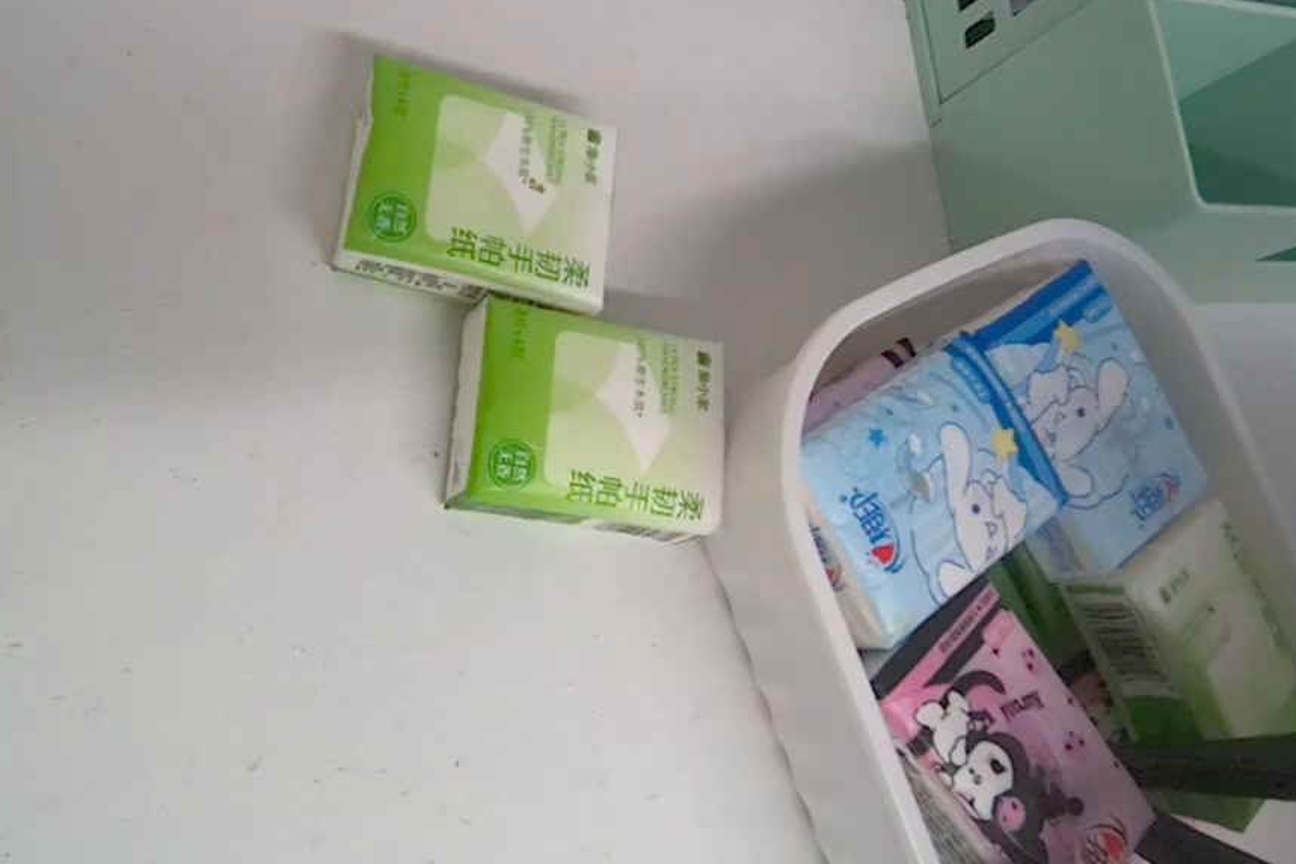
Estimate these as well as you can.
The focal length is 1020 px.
required jaw opening for the green pack at pixel <589, 409>: 5.2 cm
measured depth of the green pack at pixel <589, 409>: 27.4 cm
the green pack at pixel <589, 409> overall length: 7.6 cm
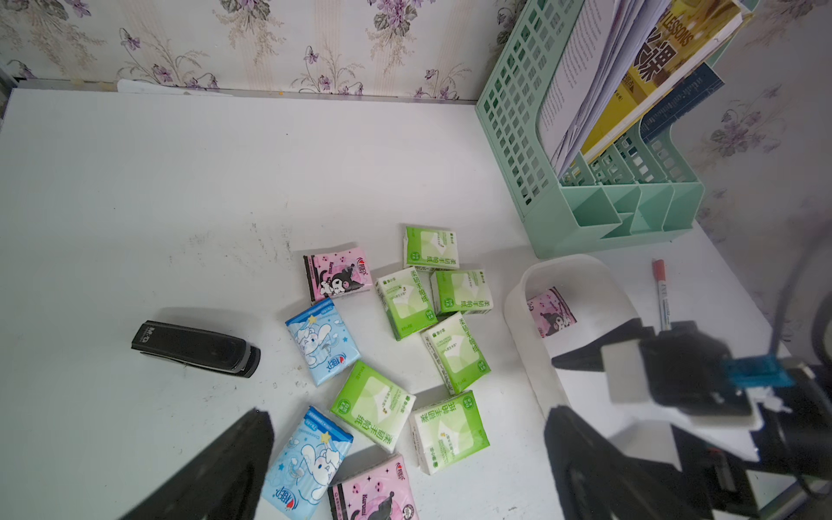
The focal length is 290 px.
required jaw opening for the box at pixel <400, 289>: 5.5 cm
measured depth of the pen at pixel <660, 275>: 51.2 cm
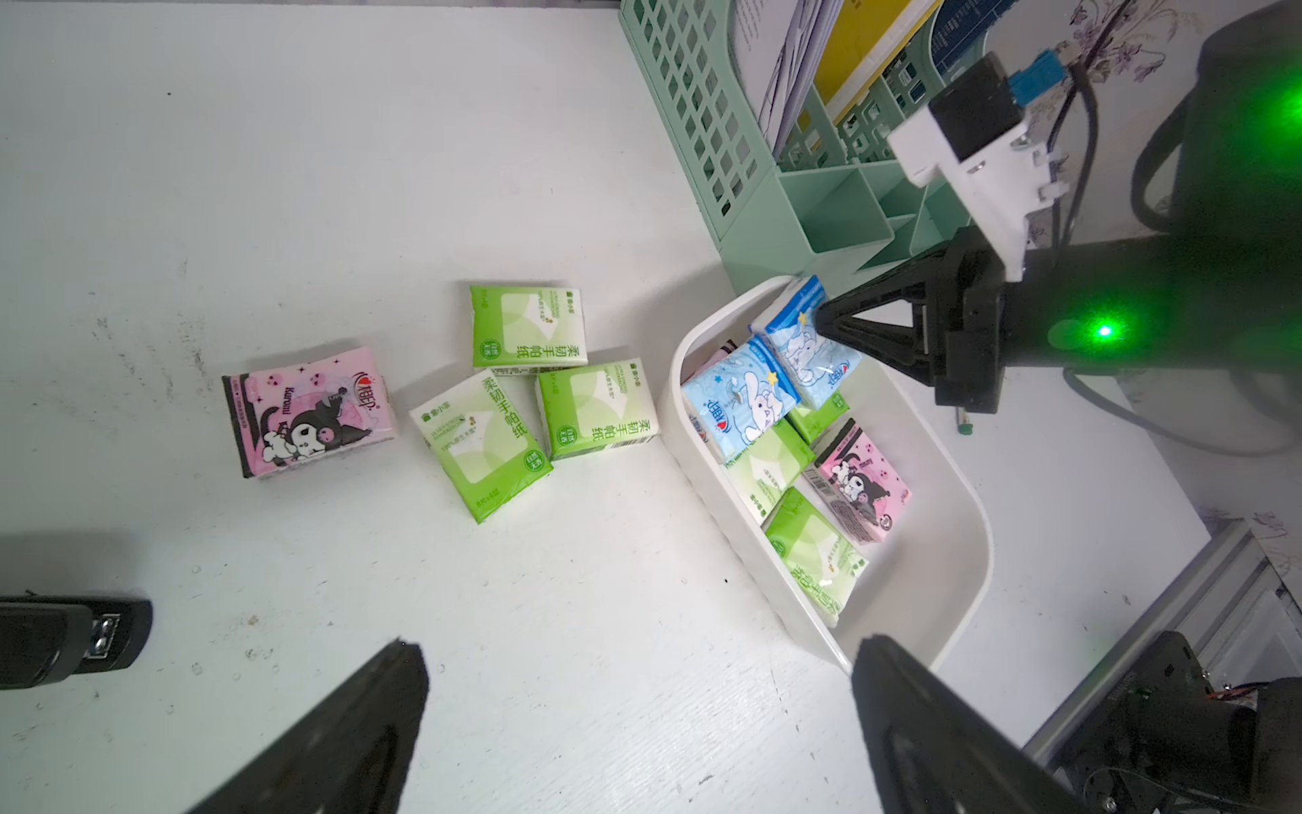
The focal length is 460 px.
required jaw opening for the pink pack at pixel <305, 411>: 5.0 cm
measured depth of the green pack at pixel <485, 448>: 27.1 cm
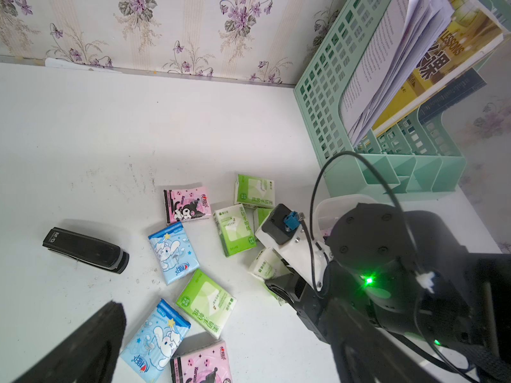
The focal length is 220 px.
measured depth of the black stapler at pixel <91, 250>: 28.5 cm
